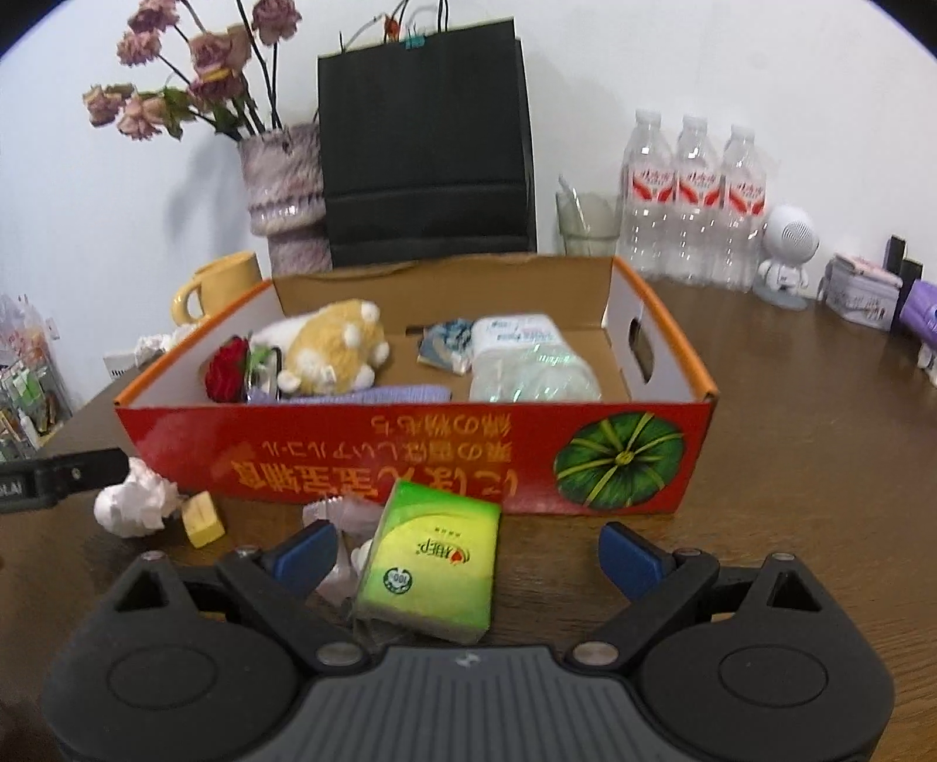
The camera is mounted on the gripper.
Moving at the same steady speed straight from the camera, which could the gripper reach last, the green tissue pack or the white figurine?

the white figurine

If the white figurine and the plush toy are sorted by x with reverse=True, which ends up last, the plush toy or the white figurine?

the plush toy

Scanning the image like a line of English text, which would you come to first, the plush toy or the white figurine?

the plush toy

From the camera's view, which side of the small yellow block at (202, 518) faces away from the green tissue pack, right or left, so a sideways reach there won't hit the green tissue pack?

left

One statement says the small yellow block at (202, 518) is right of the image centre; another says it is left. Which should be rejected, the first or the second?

the first

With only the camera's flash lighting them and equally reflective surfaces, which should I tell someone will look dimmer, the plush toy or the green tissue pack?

the plush toy

